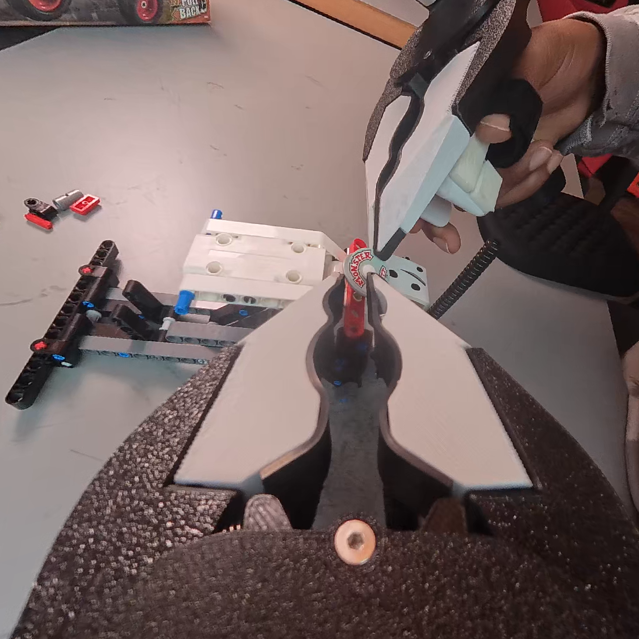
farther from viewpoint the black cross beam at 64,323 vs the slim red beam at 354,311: black cross beam
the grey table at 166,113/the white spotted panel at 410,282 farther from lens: grey table
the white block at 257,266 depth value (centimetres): 15.1
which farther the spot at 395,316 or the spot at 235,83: spot at 235,83
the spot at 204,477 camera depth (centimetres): 6.8
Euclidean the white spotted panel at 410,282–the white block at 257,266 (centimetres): 7.5
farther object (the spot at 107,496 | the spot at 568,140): spot at 568,140
